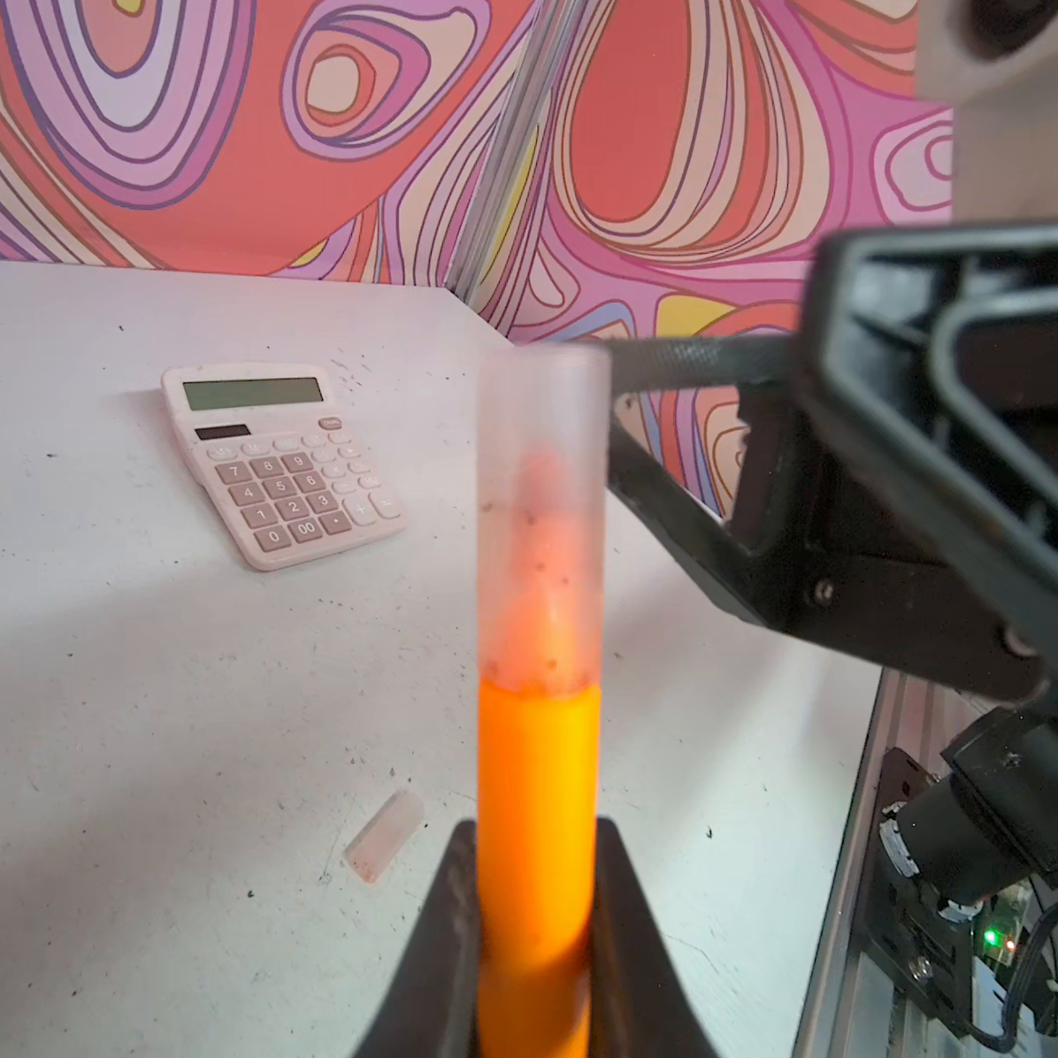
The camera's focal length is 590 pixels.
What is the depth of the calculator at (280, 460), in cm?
40.1
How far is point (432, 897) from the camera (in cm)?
6.5
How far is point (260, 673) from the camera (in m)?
0.31
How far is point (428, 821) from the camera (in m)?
0.29
